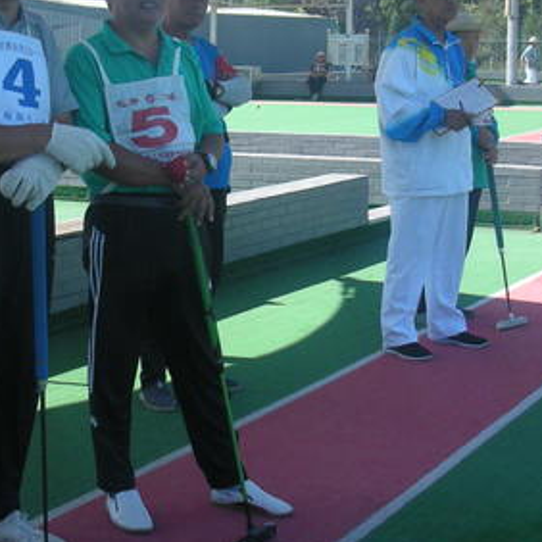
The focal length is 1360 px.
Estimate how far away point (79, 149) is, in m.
3.282
